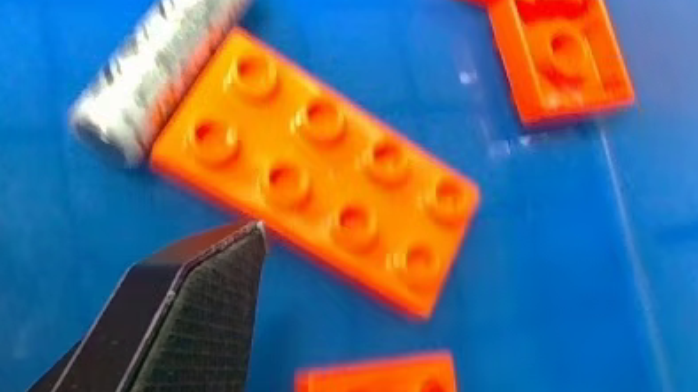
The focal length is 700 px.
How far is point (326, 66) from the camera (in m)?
0.157
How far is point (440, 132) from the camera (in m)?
0.168
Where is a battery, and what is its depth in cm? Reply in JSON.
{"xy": [163, 48], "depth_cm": 12.7}
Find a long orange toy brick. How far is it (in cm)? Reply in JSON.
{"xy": [316, 171], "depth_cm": 13.7}
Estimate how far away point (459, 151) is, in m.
0.169
